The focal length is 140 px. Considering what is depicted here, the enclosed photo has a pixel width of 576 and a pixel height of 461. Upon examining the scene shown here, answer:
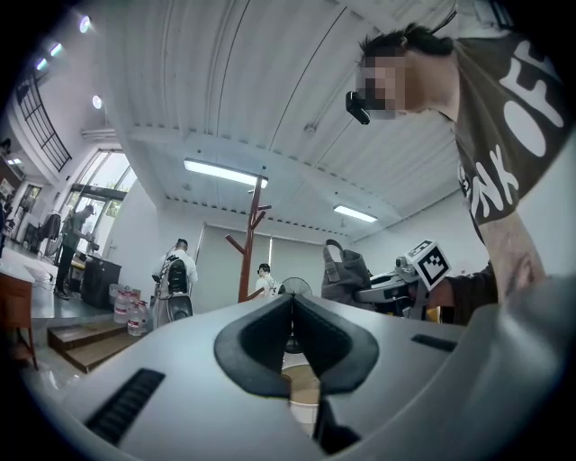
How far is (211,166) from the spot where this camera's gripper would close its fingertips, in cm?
196.6

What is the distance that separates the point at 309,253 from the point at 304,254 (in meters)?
0.16

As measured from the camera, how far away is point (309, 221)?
374.8cm

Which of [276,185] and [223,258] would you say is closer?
[276,185]

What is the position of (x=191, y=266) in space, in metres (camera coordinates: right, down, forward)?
(-1.392, 0.526, 1.644)

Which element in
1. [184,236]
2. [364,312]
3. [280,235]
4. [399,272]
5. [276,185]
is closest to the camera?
[364,312]

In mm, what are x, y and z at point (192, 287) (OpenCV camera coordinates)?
(-2199, 1327, 2541)

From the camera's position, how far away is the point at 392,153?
1608mm

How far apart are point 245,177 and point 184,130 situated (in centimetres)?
109.2

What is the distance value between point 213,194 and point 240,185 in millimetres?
740

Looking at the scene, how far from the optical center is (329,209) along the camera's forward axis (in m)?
3.14

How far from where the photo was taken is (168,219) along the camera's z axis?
2632 millimetres

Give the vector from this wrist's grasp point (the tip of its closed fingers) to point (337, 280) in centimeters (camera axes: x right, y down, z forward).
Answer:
(7.7, 4.0, 11.9)

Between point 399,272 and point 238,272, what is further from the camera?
point 238,272

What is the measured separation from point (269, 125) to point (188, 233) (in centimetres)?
290.4

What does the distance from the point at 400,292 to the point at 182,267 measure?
81.36 inches

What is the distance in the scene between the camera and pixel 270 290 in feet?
6.20

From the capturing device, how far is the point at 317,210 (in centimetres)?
320.4

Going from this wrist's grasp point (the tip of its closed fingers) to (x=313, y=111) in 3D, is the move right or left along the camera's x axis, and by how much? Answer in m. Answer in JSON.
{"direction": "right", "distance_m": 0.264}

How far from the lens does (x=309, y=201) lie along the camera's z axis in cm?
287.6

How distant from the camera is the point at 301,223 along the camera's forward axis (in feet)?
12.76

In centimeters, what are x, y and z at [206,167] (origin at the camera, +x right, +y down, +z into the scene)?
(-109.4, -81.9, 153.7)

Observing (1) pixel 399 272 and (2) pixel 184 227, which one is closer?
(1) pixel 399 272

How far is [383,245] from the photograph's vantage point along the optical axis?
11.449ft

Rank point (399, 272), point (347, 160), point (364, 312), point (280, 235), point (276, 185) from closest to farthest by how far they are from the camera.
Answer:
point (364, 312) < point (399, 272) < point (347, 160) < point (276, 185) < point (280, 235)

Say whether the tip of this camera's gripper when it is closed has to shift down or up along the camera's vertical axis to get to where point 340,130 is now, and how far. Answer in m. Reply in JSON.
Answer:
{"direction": "up", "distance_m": 1.297}

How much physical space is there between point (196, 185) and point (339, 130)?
8.900 feet
